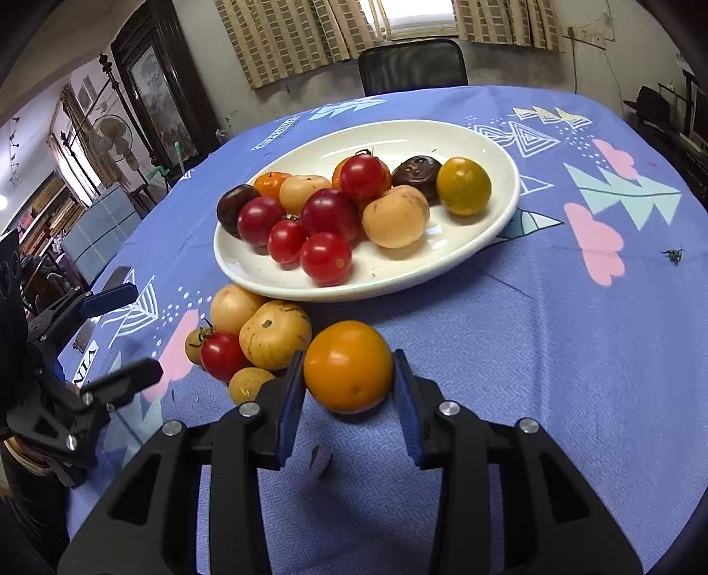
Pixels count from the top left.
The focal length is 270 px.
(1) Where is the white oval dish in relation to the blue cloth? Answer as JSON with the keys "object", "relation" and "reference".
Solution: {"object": "white oval dish", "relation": "on", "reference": "blue cloth"}
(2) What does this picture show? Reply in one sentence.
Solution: A black gripper reaches around a round orange fruit on a table with a patterned blue cloth, near a white dish of tomatoes, potatoes and other small round produce.
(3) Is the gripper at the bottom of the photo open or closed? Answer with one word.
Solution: Open
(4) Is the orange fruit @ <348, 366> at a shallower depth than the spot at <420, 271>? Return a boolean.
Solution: true
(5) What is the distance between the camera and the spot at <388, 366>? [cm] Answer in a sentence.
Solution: The distance from the camera to the spot at <388, 366> is 10.6 cm.
